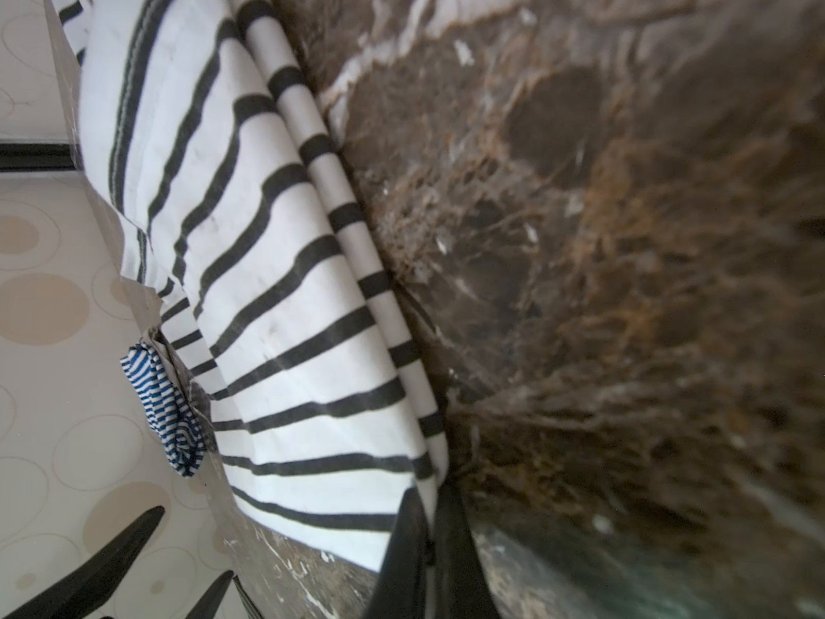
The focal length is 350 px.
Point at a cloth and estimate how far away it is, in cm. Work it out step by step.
Position in the image: (172, 420)
Opposite edges: (131, 346), (198, 468)
Size in the image = sqrt((198 - 131)^2 + (468 - 346)^2) = 139 px
Actual size ≈ 14.9 cm
Depth = focal length * actual size / size in the image = 350 * 14.9 / 139 = 37.5 cm
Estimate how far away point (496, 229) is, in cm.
6.8
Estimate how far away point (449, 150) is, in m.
0.070
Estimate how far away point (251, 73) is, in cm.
8.8
